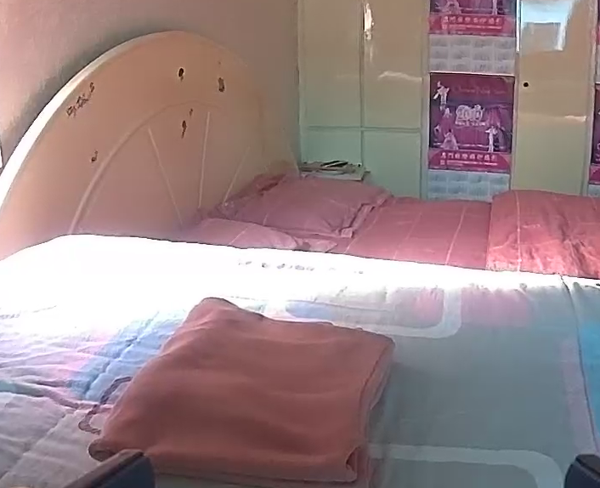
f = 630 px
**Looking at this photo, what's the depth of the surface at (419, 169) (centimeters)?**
About 279.7 cm.

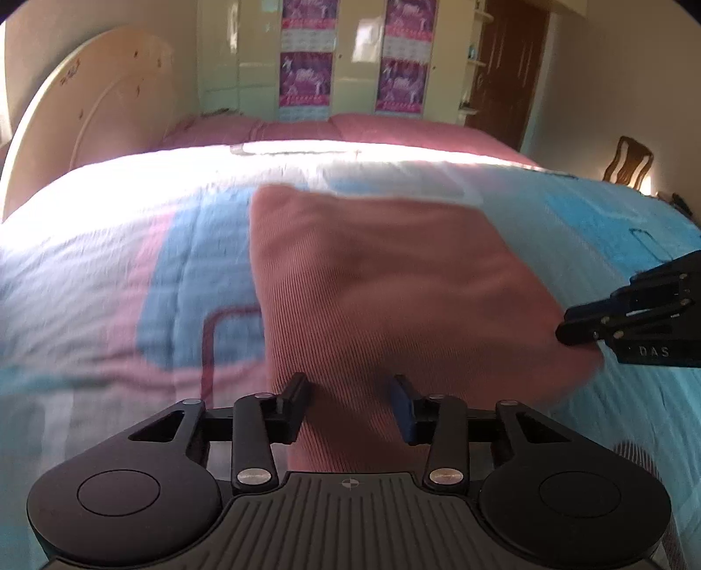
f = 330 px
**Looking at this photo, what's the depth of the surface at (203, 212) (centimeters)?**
About 32.7 cm.

